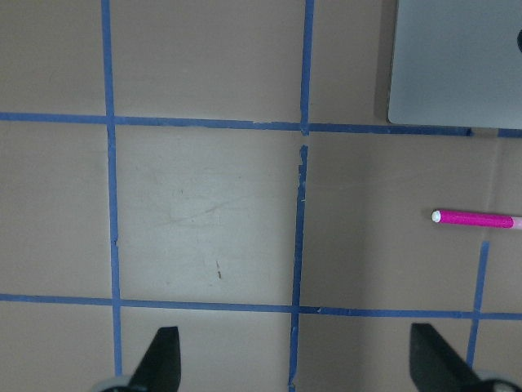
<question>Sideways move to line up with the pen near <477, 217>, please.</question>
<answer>Something like 25.4 centimetres to the right.</answer>
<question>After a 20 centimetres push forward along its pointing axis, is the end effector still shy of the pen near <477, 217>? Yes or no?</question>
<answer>yes</answer>
